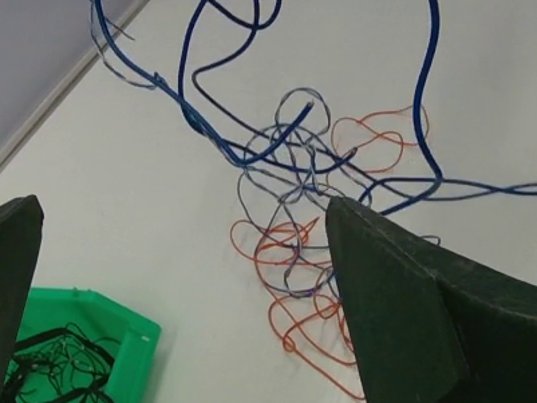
Where along the depth axis is the green plastic bin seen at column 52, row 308, counting from the camera? 44.2 cm
what sideways move puts the gripper in line with the green plastic bin? left by 12.1 cm
